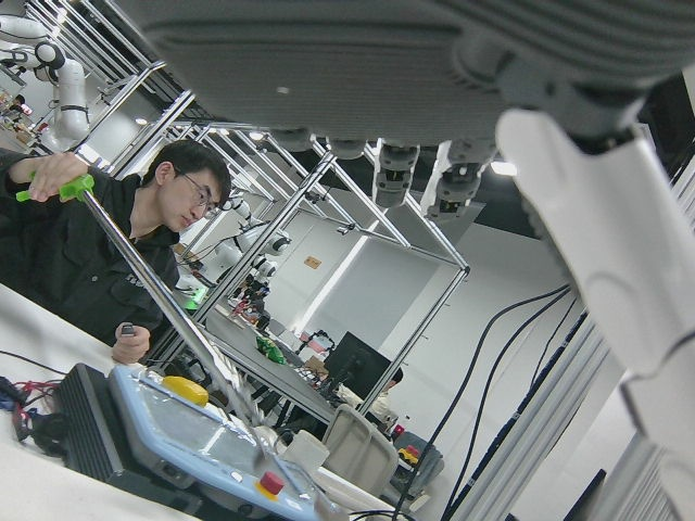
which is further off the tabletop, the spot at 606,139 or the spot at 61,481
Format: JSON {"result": "spot at 606,139"}
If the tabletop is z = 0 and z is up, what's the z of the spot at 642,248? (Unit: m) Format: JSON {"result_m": 0.247}
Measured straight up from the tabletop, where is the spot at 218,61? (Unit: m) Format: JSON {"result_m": 0.239}
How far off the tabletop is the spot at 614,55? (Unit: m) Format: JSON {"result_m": 0.262}
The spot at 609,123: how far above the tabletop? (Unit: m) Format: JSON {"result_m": 0.258}
